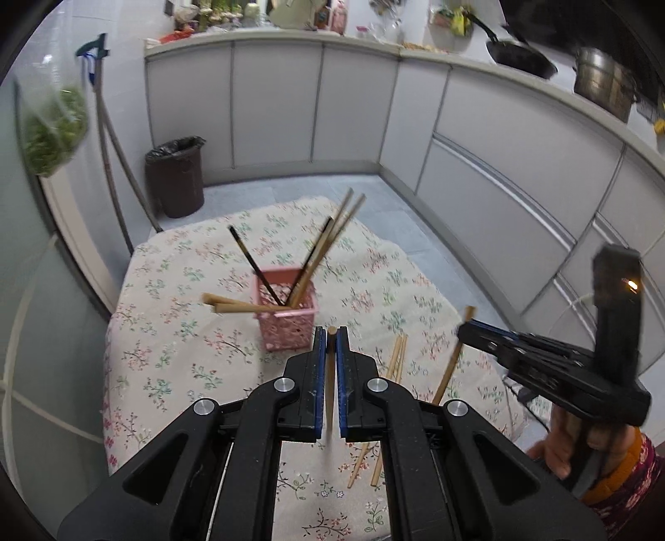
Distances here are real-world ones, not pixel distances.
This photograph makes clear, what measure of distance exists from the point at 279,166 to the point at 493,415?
132.9cm

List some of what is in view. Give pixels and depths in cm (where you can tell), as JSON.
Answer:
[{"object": "single wooden chopstick", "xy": [331, 375]}, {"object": "pink basket", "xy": [287, 321], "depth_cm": 30.6}]

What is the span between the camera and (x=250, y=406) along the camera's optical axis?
0.064m

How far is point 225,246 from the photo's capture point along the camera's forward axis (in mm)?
486

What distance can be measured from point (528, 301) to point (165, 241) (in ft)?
3.400

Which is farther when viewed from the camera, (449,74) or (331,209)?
(449,74)

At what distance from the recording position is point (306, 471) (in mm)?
240

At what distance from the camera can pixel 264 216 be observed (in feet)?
1.812

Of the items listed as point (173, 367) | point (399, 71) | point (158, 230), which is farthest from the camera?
point (399, 71)

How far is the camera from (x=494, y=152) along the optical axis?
670mm

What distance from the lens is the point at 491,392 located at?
325 mm

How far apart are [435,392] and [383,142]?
1.335 meters

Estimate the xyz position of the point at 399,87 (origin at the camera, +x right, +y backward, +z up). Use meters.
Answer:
(0.340, -1.024, 0.938)

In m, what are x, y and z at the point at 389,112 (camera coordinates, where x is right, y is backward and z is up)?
(0.305, -1.168, 0.861)

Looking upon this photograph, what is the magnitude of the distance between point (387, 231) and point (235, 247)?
731 millimetres

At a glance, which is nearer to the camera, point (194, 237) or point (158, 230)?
point (194, 237)

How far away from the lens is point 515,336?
176 mm

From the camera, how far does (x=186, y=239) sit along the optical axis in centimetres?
48.6
